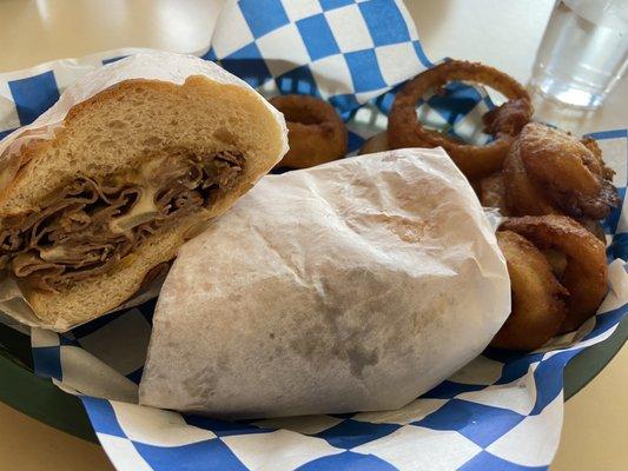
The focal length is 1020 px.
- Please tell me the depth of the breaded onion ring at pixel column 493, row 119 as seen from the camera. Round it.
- I'd say 0.55m.
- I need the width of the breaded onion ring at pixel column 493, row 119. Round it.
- The breaded onion ring at pixel column 493, row 119: about 0.07m.
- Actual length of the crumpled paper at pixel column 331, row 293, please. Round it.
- It's about 0.14m long.
